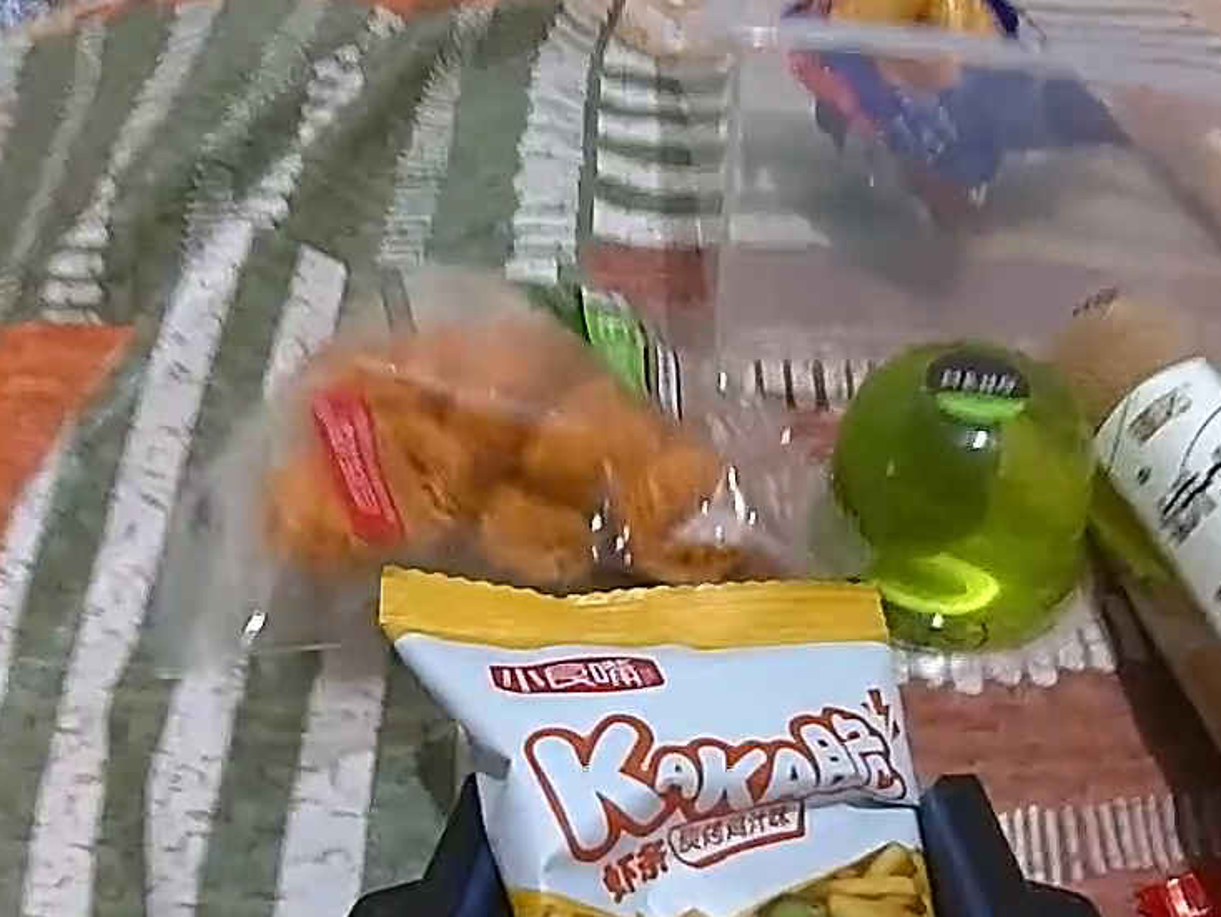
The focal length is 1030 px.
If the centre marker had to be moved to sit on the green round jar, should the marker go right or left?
right

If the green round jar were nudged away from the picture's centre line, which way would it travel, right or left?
right

